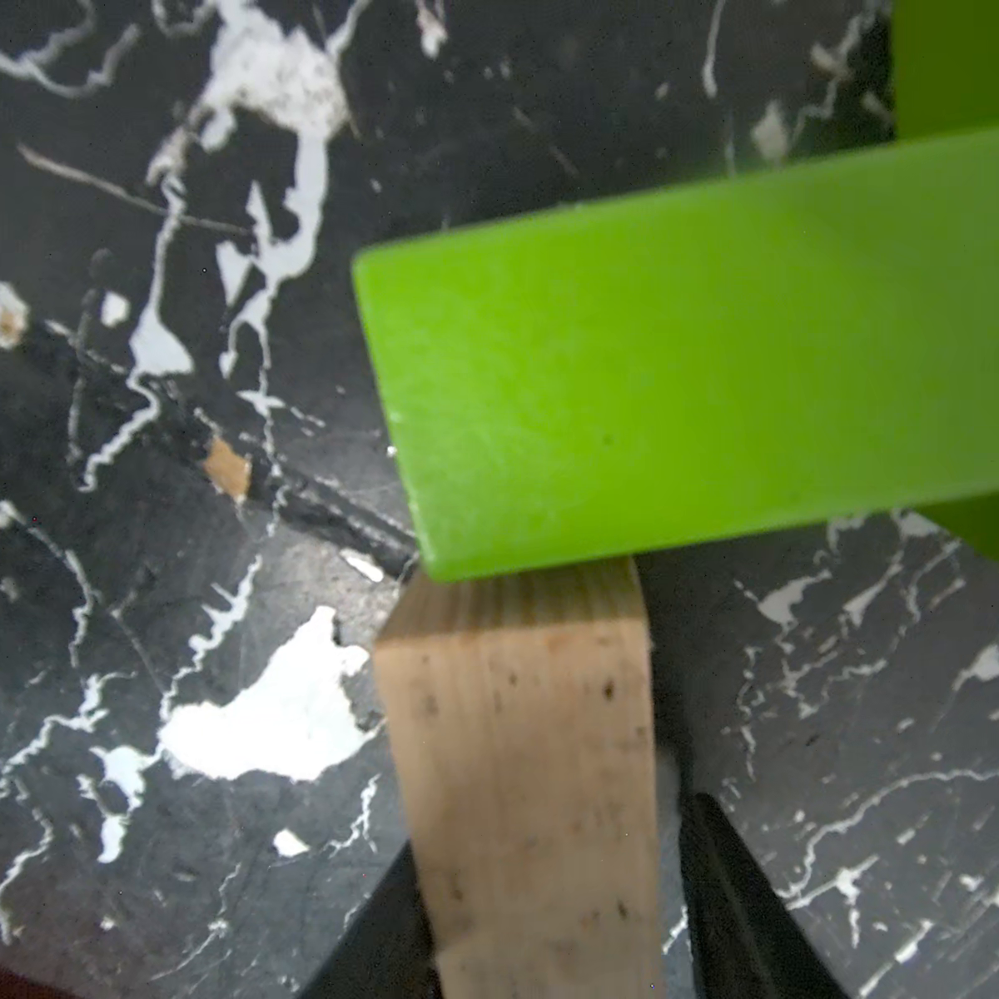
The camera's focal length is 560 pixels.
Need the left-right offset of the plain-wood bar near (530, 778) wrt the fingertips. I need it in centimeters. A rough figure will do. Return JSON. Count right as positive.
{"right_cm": -1}
